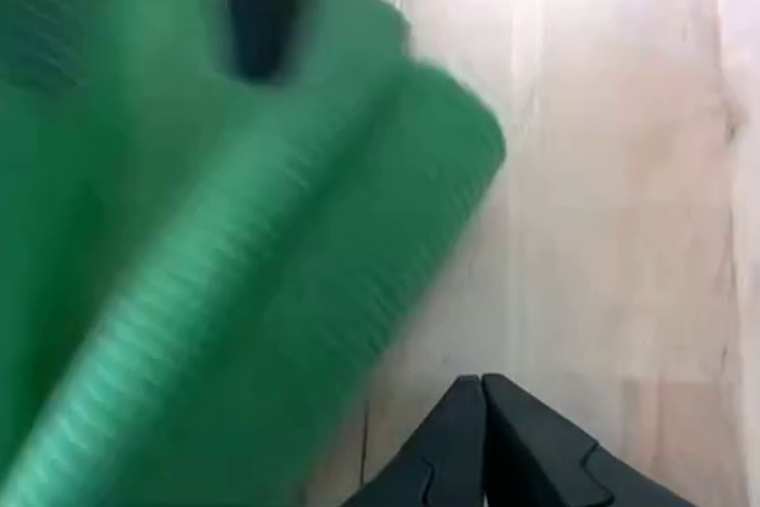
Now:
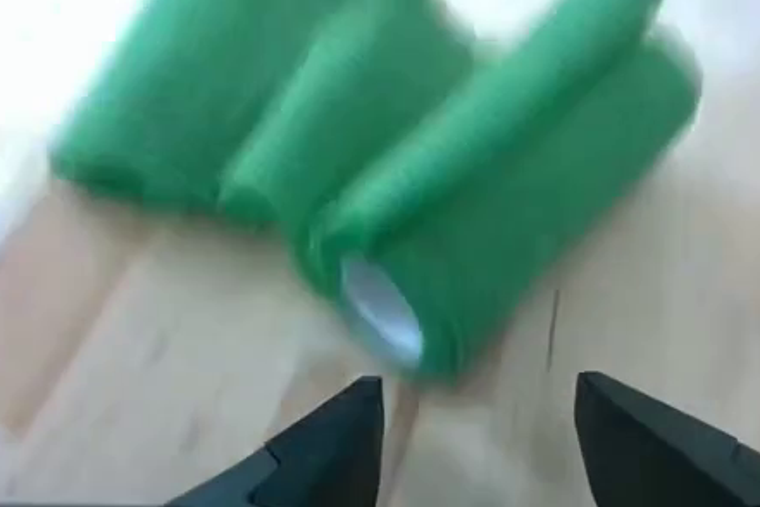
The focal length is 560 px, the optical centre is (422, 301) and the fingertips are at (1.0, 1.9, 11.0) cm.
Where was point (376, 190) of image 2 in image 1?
[23, 491]
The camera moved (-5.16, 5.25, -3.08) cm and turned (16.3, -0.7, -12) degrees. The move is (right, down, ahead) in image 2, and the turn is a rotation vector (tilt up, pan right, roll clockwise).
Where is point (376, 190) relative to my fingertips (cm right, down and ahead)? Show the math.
In image 1: (23, 491)
Lens distortion: small
Corrected for the turn = (23, 491) rotated by (-16.3, 0.7, 12) degrees = (-69, 585)
Parallax in x = -69 - 376 = -445 px
Pixels from centre = -69 - 422 = -491 px
Depth = (focal length * move right - pixels from centre * move ahead) / parallax = (560 * (-5.16) - (-491) * (-3.08)) / (-445) = (-2889.6 - 1512.28) / (-445) = -4401.88 / (-445) = 9.9 cm
Right of the camera = (x - centre x) * depth / focal length = (376 - 422) * 9.9 / 560 = -0.8 cm
Down from the camera = (y - centre y) * depth / focal length = (190 - 301) * 9.9 / 560 = -2.0 cm
Offset = (right, down, depth) - fingertips = (-0.8, -2.0, 9.9) - (1.0, 1.9, 11.0) = (-1.8, -3.9, -1.1) cm
Between the fingers? no
